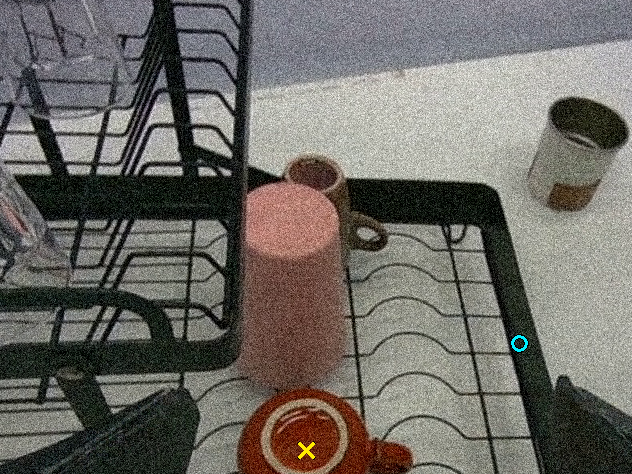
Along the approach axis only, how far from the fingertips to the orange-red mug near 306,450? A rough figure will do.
0.11 m
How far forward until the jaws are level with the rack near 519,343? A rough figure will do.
0.23 m
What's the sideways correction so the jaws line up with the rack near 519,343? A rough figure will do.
right 0.10 m
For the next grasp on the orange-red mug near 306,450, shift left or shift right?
left
